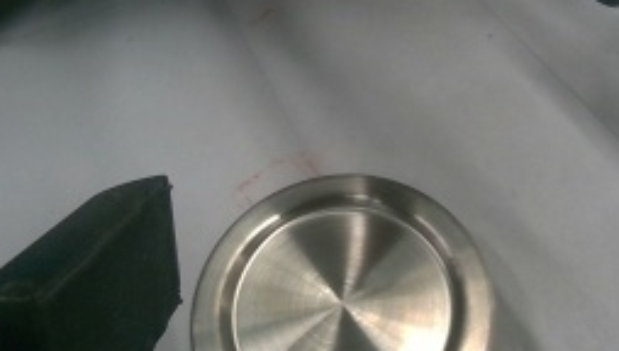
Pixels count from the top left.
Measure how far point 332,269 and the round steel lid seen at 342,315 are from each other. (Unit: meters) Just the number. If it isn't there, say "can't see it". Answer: 0.012
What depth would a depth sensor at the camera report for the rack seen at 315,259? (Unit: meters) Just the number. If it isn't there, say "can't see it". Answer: can't see it
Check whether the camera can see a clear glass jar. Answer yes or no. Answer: no
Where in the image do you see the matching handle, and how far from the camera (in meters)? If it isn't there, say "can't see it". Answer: can't see it
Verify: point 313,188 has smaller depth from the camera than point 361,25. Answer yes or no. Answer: yes
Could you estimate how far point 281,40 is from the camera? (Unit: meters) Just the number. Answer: 0.207
